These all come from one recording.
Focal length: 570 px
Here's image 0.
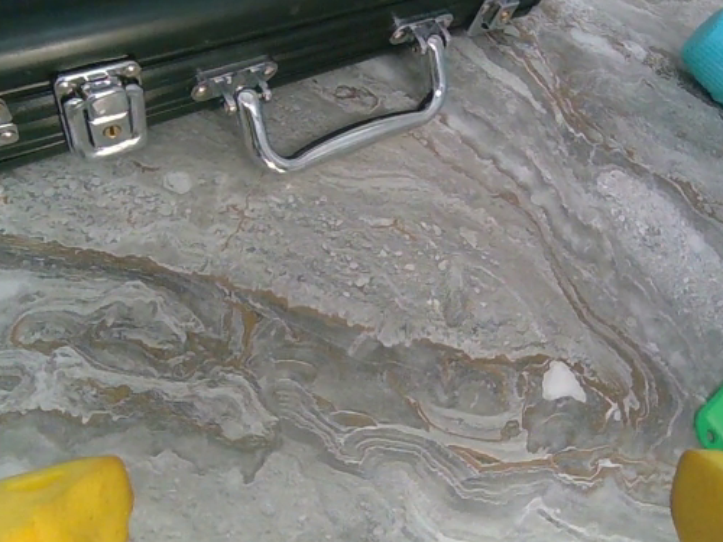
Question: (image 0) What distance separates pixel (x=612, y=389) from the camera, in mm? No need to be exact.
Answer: about 245 millimeters

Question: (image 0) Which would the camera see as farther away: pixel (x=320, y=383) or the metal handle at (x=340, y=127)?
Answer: the metal handle at (x=340, y=127)

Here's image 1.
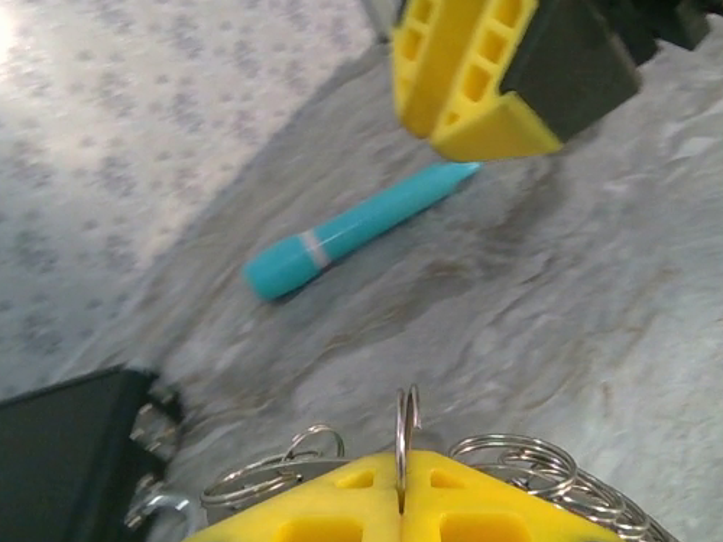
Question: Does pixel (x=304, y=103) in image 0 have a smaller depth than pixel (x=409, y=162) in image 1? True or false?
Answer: true

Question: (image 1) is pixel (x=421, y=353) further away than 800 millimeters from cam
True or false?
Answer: false

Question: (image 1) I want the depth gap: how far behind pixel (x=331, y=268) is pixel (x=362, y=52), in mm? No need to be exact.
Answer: about 367 millimeters

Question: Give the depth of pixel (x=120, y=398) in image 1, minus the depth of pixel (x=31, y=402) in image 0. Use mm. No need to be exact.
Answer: 232 millimeters

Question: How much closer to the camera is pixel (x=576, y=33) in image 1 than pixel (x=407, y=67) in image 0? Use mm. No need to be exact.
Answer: 127 millimeters

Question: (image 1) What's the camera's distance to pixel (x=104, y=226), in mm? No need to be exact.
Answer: about 633 millimeters

